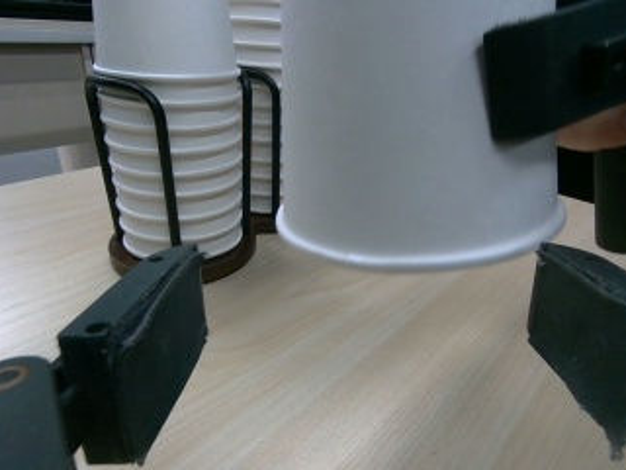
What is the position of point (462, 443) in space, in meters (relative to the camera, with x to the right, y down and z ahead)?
(0.068, 0.094, 0.188)

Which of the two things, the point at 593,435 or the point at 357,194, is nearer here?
the point at 357,194

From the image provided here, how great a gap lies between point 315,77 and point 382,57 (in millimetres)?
24

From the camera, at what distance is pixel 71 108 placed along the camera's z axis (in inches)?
57.61

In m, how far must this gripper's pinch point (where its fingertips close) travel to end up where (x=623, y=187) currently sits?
0.118

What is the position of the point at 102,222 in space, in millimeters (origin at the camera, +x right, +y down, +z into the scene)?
(-175, -11, 363)

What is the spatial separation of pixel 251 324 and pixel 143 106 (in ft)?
0.453

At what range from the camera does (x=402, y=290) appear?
11.51 inches

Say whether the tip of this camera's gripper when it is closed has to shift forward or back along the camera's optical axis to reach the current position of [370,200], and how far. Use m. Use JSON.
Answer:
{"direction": "back", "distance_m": 0.030}

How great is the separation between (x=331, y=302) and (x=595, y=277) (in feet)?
0.647

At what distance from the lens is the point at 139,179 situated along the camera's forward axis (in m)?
0.263

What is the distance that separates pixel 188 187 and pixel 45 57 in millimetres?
1416

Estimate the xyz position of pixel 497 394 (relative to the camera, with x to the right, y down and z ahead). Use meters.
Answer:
(0.095, 0.082, 0.213)

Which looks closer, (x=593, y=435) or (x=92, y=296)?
(x=593, y=435)

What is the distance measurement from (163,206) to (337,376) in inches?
5.78

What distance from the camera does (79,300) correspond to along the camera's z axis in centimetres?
27.0

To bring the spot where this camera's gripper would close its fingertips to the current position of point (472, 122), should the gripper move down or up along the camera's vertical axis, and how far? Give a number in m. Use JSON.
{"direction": "up", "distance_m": 0.028}

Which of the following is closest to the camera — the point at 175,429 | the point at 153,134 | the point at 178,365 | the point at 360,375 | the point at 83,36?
the point at 178,365

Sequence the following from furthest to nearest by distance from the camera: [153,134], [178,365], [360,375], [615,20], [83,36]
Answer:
[83,36]
[153,134]
[360,375]
[178,365]
[615,20]

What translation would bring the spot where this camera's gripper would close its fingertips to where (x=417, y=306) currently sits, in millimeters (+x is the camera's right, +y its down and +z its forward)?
(54, 39, 164)

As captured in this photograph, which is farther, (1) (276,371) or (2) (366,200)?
(1) (276,371)

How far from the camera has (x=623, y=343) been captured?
0.263 feet

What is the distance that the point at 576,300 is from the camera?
94mm

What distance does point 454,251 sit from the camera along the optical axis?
0.268ft

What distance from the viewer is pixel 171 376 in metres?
0.098

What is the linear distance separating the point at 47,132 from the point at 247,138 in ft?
4.676

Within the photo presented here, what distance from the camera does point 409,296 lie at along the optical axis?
0.286 m
